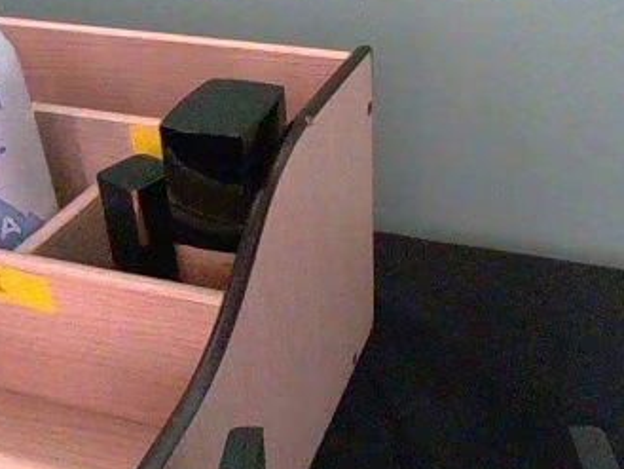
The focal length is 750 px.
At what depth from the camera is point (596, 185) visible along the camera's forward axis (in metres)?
0.38

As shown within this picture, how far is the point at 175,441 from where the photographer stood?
0.18m

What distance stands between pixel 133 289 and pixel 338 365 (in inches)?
4.49

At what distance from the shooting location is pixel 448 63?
0.37 m

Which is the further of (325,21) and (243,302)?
(325,21)

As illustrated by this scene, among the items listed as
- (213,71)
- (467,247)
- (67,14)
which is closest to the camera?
(213,71)

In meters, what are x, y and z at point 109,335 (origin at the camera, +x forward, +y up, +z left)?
(0.234, -0.030, 0.061)

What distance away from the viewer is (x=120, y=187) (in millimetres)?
235

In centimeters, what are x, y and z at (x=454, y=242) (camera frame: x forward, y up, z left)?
(42.4, -0.4, -8.2)

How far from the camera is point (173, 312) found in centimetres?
21.8

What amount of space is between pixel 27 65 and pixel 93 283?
0.16 meters

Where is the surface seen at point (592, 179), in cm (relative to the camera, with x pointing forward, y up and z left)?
(37.5, 2.9, -14.6)

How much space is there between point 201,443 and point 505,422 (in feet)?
0.49

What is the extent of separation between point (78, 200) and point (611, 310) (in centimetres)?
24.5

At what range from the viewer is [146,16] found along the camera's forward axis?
415 millimetres

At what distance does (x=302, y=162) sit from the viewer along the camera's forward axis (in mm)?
230

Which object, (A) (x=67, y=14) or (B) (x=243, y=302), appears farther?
(A) (x=67, y=14)

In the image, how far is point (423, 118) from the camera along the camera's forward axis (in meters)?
0.39

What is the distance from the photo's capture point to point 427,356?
1.093 ft

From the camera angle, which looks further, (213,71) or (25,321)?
(213,71)

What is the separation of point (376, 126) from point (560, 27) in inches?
4.31

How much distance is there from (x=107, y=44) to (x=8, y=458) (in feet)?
0.61

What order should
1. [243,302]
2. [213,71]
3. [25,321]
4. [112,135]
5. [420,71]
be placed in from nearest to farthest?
[243,302] → [25,321] → [112,135] → [213,71] → [420,71]
